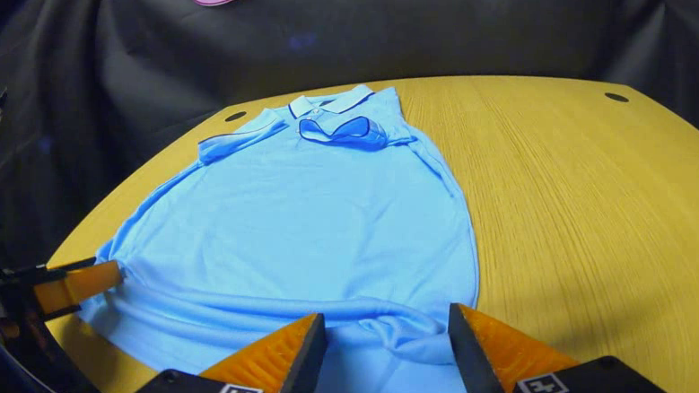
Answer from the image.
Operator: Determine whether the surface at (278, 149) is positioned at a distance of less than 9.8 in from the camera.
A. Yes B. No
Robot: B. No
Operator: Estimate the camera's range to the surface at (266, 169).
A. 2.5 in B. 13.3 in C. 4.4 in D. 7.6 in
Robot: B. 13.3 in
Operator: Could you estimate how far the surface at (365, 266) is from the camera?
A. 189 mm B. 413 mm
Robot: A. 189 mm
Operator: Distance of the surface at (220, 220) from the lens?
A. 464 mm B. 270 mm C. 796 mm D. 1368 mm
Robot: B. 270 mm
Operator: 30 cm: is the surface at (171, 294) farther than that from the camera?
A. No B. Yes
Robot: A. No
